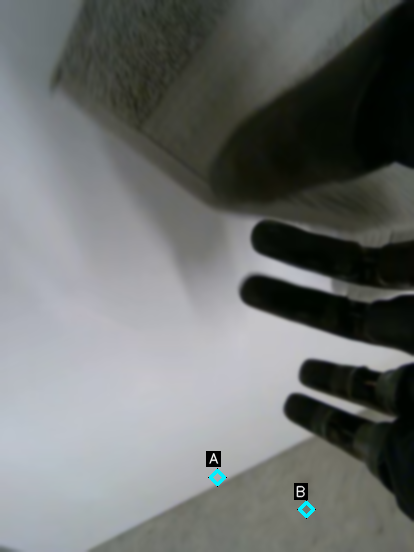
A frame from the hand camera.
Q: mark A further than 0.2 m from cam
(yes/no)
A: Yes
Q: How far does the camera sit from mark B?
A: 0.576 m
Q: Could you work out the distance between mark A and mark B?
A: 0.159 m
